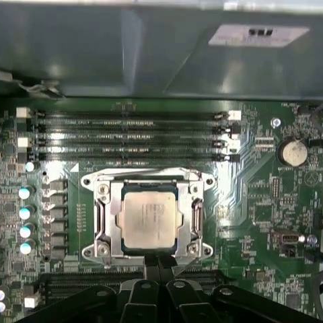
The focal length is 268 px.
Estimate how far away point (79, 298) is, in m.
0.096
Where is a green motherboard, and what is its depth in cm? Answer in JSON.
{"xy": [265, 202], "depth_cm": 21.3}
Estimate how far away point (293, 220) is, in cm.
21.5
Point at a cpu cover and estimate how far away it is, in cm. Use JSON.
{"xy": [147, 180], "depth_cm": 20.1}
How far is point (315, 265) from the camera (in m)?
0.220
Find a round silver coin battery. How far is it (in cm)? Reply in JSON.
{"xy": [294, 151], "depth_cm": 20.5}
